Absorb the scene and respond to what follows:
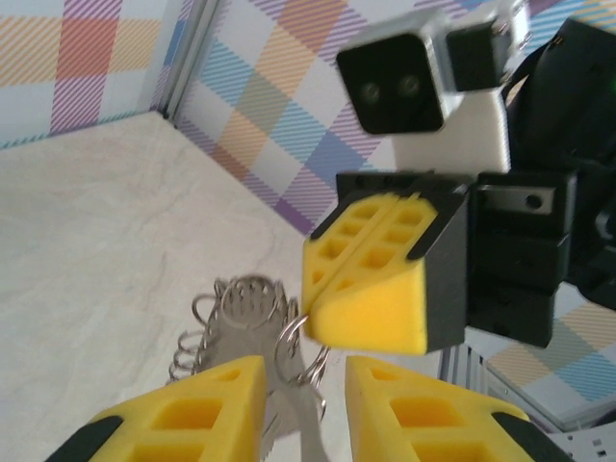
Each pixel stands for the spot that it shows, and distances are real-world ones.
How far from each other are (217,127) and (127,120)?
0.173 metres

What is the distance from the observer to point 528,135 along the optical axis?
0.193 meters

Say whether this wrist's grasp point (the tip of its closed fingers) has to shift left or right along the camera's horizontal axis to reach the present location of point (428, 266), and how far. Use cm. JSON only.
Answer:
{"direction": "right", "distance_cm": 3.9}

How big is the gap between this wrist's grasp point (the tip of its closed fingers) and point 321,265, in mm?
47

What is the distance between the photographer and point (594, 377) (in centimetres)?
68.0

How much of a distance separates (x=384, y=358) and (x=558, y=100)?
50.2cm

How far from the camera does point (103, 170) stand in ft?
1.831

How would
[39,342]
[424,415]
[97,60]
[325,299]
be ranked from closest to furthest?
[424,415] < [325,299] < [39,342] < [97,60]

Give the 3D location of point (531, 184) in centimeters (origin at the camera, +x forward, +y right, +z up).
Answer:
(14.5, 8.9, 1.9)

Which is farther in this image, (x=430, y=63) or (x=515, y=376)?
(x=515, y=376)

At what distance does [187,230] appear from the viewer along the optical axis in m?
0.568

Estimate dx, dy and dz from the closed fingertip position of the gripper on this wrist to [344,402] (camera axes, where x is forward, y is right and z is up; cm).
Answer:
(41.8, 5.6, -19.6)

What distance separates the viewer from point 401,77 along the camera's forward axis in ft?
0.472

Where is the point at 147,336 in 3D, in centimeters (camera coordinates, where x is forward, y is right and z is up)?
(43.2, -17.8, -12.0)

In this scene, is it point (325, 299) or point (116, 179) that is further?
point (116, 179)

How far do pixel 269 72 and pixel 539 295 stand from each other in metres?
0.634

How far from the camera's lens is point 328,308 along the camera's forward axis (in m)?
0.116

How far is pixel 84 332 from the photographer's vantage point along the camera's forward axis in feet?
1.308

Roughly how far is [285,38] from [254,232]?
13.18 inches

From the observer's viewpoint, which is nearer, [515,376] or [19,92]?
[19,92]

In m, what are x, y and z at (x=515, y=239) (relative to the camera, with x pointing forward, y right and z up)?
(0.148, 0.084, -0.003)

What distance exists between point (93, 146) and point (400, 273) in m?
0.601

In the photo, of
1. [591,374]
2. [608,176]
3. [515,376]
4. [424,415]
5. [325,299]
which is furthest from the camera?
[515,376]

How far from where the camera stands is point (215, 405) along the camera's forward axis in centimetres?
7.1

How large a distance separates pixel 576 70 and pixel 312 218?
61.0 centimetres

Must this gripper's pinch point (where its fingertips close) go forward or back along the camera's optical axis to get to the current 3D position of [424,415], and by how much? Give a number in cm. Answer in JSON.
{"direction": "back", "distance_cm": 2.0}

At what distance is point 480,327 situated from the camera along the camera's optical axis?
16.2 centimetres
